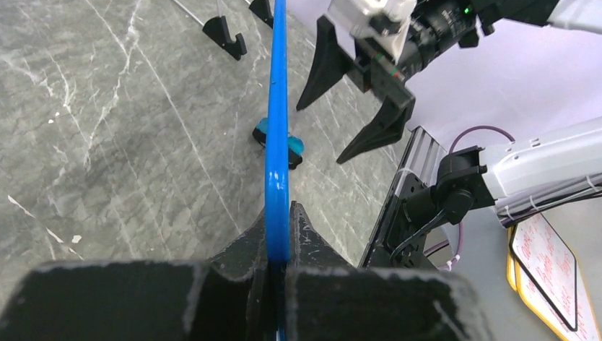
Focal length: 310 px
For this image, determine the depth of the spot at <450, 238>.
573 millimeters
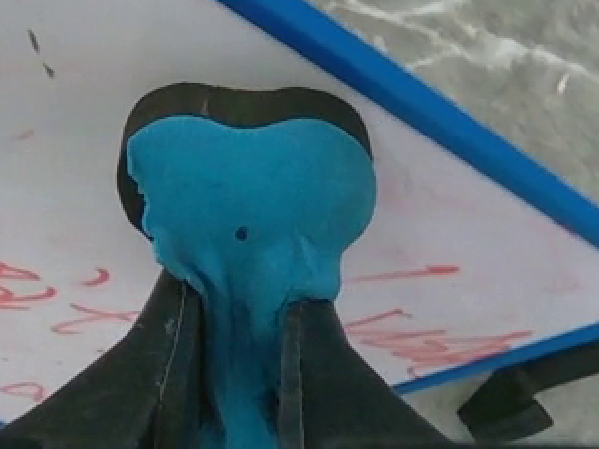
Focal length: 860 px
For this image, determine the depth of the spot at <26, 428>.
83 millimeters
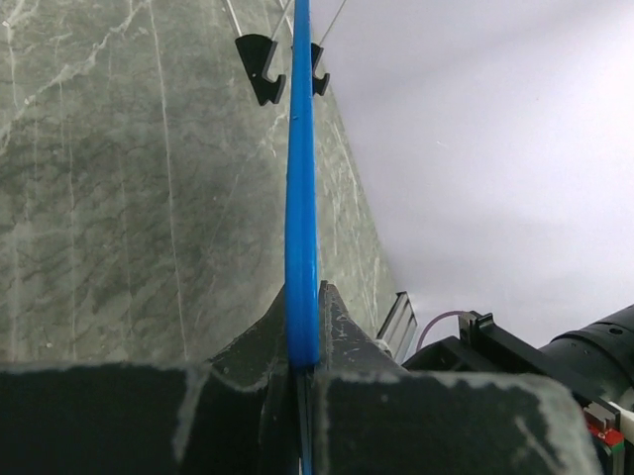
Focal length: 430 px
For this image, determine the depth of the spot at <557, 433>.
30 millimeters
